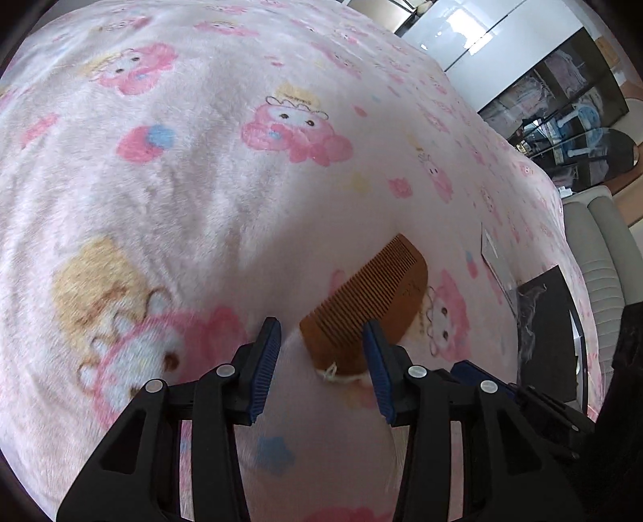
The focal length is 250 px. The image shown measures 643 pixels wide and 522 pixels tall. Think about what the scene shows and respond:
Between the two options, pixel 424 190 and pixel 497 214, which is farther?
pixel 497 214

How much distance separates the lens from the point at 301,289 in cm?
12.1

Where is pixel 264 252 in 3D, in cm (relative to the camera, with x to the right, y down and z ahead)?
(-2.7, -0.5, 11.6)

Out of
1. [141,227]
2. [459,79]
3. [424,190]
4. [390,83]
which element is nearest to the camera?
[141,227]

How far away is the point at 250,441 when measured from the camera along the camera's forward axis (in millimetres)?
80

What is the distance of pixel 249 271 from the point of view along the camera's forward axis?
109 mm

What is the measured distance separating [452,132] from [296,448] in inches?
22.68

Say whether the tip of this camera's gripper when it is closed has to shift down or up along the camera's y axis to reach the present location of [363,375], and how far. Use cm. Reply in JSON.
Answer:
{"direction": "down", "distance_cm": 2.5}

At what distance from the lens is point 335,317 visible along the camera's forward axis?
0.125 metres

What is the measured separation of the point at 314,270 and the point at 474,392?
0.094m

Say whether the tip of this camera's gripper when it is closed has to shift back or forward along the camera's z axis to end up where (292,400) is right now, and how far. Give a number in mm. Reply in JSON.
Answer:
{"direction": "back", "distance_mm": 32}

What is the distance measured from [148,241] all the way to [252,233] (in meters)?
0.050

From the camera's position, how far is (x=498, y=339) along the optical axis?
22.4 cm

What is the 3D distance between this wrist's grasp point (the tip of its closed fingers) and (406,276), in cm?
7.6

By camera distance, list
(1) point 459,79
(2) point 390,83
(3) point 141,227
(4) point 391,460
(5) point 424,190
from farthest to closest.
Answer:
1. (1) point 459,79
2. (2) point 390,83
3. (5) point 424,190
4. (4) point 391,460
5. (3) point 141,227

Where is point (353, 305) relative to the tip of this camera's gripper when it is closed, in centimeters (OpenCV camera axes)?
(1.8, -1.1, 0.3)

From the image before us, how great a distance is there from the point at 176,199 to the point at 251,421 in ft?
0.315

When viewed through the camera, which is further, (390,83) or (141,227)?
(390,83)

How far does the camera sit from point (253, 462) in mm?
75

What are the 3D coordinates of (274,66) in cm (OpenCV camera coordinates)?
(-4.5, -19.0, 18.2)

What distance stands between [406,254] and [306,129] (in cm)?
12.0

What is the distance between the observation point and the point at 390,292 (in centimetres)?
15.4

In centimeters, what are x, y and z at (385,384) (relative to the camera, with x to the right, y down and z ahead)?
(2.3, 4.2, 7.6)

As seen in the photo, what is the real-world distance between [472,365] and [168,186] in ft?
0.678

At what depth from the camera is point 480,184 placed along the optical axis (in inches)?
15.15

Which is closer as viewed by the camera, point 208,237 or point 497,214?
point 208,237

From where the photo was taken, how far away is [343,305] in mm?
131
